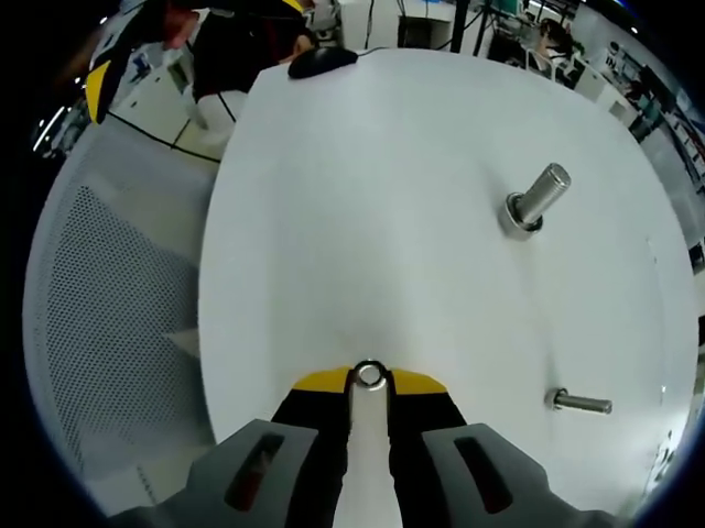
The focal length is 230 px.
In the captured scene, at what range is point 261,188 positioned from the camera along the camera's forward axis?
0.574ft

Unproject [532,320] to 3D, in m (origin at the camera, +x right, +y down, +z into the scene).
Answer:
(0.120, 0.035, 0.128)

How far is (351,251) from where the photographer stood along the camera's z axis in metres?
0.152

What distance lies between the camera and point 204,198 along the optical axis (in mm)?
188

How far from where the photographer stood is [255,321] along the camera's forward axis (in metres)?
0.141

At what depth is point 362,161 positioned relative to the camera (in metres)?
0.176

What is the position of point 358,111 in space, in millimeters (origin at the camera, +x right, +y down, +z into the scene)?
(-1, -164, 201)

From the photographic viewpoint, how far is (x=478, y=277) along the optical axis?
141mm

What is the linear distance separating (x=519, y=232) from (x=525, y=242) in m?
0.014

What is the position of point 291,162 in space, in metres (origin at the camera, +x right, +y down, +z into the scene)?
(-0.060, -0.094, 0.182)

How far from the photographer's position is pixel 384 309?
0.455ft

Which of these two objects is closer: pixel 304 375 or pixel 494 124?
pixel 304 375

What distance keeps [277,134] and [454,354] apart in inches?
9.68

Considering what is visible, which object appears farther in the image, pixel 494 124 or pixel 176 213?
pixel 494 124

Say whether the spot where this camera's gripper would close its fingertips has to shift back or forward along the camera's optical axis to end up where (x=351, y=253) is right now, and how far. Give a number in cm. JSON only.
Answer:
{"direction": "forward", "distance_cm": 2.6}

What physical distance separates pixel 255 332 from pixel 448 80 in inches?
14.44

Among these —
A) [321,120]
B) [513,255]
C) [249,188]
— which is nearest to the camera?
[513,255]

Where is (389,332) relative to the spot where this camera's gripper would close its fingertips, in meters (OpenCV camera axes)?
(0.013, -0.025, 0.009)

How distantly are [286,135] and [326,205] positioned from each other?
0.103 meters

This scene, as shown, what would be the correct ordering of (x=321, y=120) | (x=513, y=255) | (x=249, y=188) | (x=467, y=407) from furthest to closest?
(x=321, y=120) → (x=249, y=188) → (x=513, y=255) → (x=467, y=407)

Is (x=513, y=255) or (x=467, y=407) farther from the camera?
(x=513, y=255)

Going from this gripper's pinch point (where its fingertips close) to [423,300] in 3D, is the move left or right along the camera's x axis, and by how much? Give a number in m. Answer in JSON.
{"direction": "right", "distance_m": 0.035}

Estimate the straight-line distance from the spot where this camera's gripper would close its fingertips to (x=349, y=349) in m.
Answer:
0.020

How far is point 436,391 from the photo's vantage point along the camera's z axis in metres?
0.081

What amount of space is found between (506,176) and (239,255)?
0.755 ft

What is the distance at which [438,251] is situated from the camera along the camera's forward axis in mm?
148

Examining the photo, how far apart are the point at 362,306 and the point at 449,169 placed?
130 millimetres
